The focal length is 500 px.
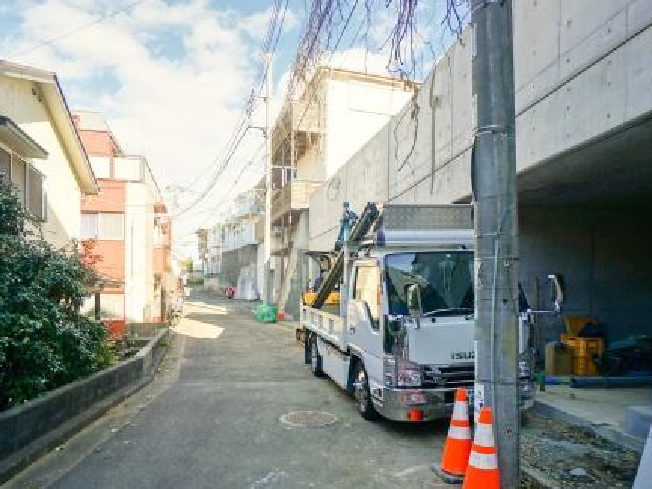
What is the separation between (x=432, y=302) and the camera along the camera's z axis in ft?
20.6

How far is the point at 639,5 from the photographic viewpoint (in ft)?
18.4

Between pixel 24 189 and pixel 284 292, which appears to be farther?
pixel 284 292

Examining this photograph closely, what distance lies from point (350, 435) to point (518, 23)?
6669 millimetres

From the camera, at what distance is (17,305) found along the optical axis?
5729mm

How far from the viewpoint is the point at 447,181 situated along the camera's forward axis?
1051cm

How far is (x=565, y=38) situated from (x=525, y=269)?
468 cm

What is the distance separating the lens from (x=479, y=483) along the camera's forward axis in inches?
157

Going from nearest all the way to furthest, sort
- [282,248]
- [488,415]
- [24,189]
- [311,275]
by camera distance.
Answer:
[488,415] → [24,189] → [311,275] → [282,248]

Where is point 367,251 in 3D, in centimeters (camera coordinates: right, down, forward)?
(60, 10, 724)

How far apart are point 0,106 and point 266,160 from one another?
17.6 m

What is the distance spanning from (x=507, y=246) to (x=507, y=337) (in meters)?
0.78

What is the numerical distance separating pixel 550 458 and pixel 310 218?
816 inches

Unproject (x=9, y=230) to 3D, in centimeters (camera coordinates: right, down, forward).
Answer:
(-387, -17, 619)

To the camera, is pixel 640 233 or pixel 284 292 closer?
pixel 640 233

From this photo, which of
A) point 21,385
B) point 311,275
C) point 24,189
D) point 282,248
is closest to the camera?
point 21,385

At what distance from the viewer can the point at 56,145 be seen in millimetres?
12862

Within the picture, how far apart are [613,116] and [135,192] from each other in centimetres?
2006

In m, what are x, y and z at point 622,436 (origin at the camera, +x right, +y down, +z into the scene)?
(3.29, 2.14, 5.51)

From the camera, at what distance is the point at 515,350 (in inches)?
169

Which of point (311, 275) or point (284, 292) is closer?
point (311, 275)

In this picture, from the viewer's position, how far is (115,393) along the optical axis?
808 centimetres

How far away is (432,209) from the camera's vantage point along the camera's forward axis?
7008mm
